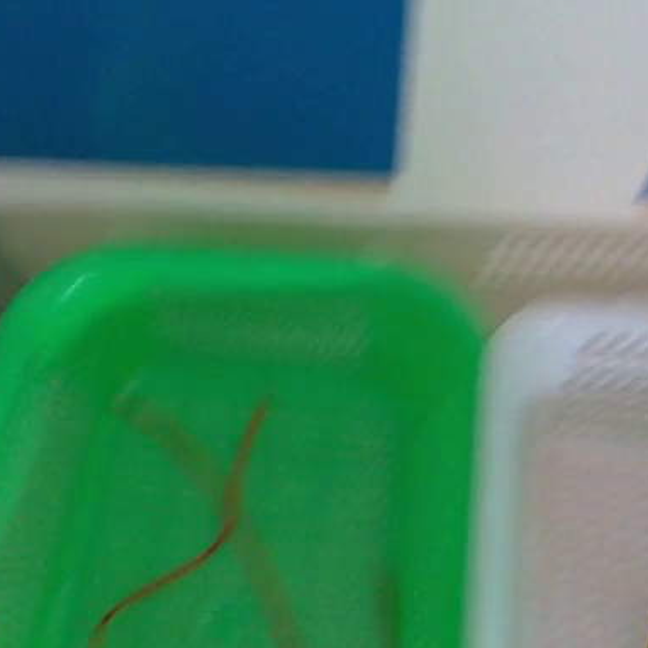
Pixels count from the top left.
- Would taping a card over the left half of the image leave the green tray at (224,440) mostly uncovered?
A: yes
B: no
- B
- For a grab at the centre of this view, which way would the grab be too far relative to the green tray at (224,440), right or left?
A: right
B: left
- A
